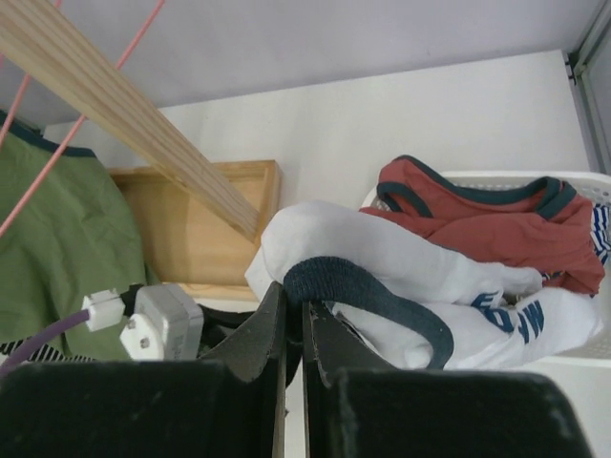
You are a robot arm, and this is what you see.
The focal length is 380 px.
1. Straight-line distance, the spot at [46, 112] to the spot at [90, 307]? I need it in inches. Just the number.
33.9
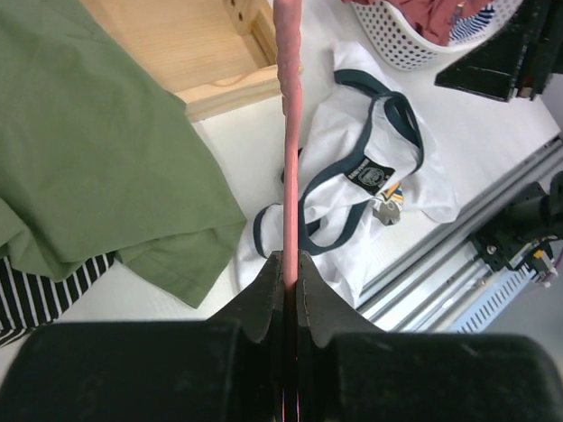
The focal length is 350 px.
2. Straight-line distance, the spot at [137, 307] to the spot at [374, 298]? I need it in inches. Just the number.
11.2
